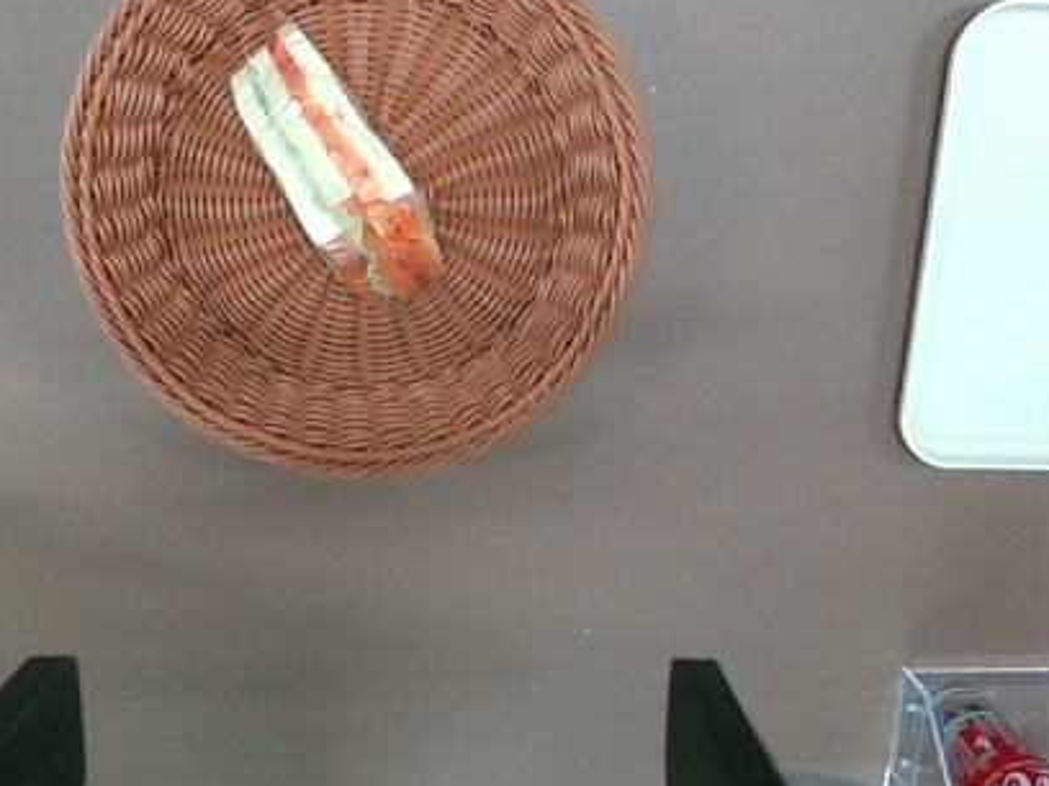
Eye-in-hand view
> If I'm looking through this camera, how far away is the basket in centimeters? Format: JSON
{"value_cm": 53.7}
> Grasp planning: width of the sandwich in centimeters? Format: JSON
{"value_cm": 5.1}
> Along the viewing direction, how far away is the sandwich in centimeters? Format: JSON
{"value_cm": 44.0}
